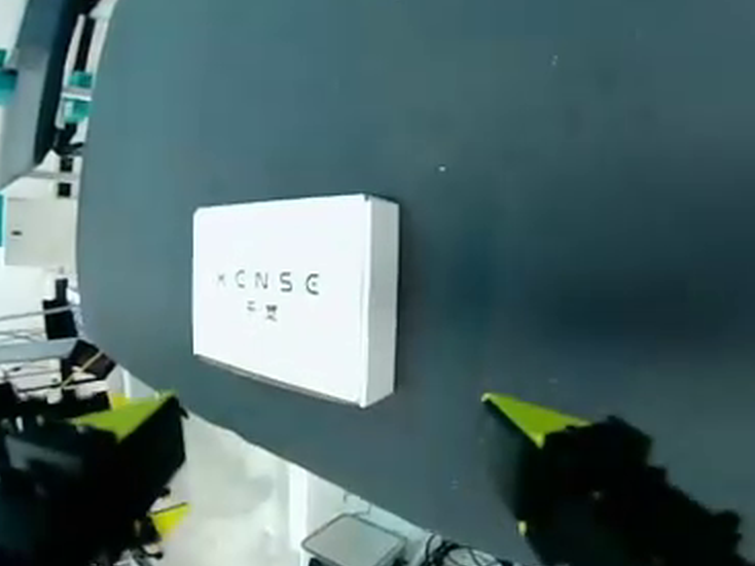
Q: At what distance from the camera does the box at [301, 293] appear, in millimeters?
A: 325 mm
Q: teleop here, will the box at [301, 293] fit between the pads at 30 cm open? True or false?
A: true
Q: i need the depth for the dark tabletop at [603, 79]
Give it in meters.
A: 0.219 m
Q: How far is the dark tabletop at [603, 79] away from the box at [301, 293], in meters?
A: 0.264 m
